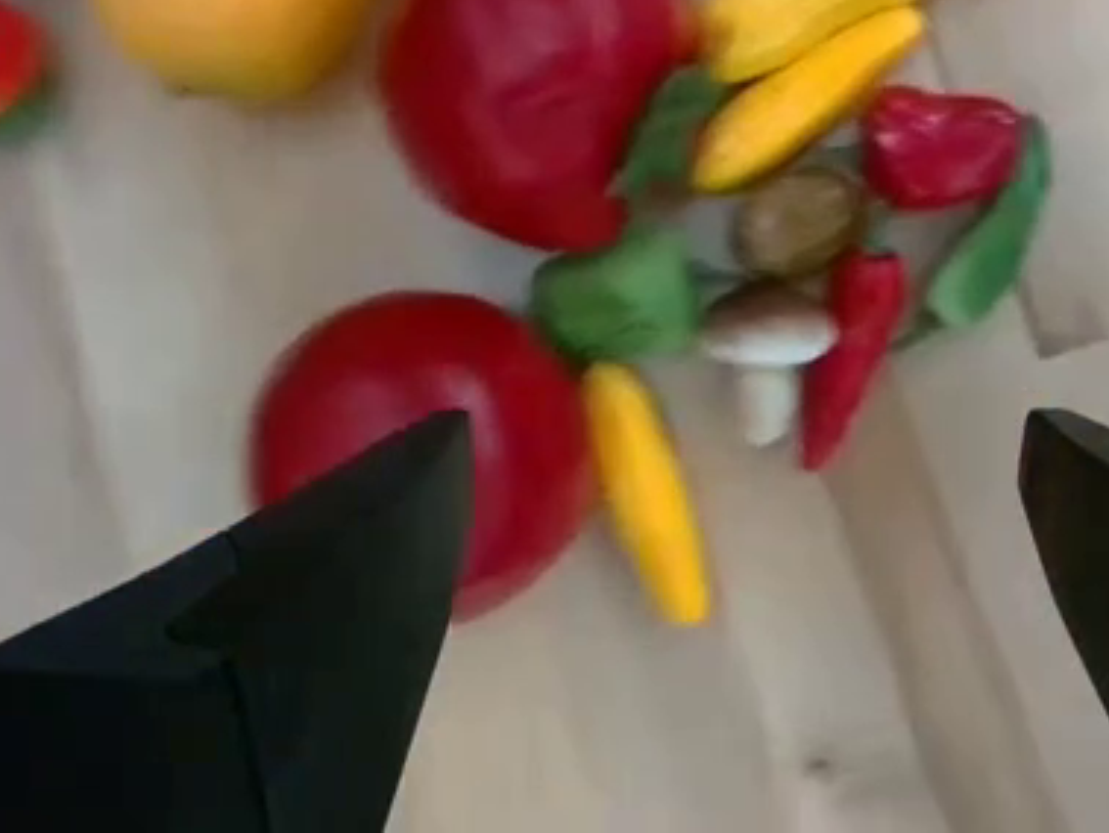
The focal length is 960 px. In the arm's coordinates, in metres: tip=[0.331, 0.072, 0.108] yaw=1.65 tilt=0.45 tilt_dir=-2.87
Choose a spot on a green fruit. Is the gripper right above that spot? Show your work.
Green fruit: pixel (611, 294)
Spot straight below the gripper: (774, 417)
Offset right in the image ≈ -0.034 m
Offset up in the image ≈ 0.026 m
Image right, in the arm's axes = (cos(yaw), sin(yaw)) = (cos(1.65), sin(1.65)) = (-0.079, 0.997)
Image up, in the arm's axes = (-sin(yaw), cos(yaw)) = (-0.997, -0.079)
Move = offset right * image right + offset up * image up = -0.034 * (-0.079, 0.997) + 0.026 * (-0.997, -0.079) = (-0.023, -0.036) m
New position = tip + move = (0.331, 0.072) + (-0.023, -0.036) = (0.308, 0.036) m
Length of the move = sqrt((-0.023)^2 + (-0.036)^2) = 0.043 m
Lined up (within 0.02 m)? 0.043 >= 0.02, so no
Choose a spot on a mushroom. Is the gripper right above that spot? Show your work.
Mushroom: pixel (767, 332)
Spot straight below the gripper: (774, 417)
Offset right in the image ≈ -0.002 m
Offset up in the image ≈ 0.018 m
Image right, in the arm's axes = (cos(yaw), sin(yaw)) = (cos(1.65), sin(1.65)) = (-0.079, 0.997)
Image up, in the arm's axes = (-sin(yaw), cos(yaw)) = (-0.997, -0.079)
Move = offset right * image right + offset up * image up = -0.002 * (-0.079, 0.997) + 0.018 * (-0.997, -0.079) = (-0.018, -0.003) m
New position = tip + move = (0.331, 0.072) + (-0.018, -0.003) = (0.313, 0.069) m
Length of the move = sqrt((-0.018)^2 + (-0.003)^2) = 0.018 m
Lined up (within 0.02 m)? 0.018 < 0.02, so yes
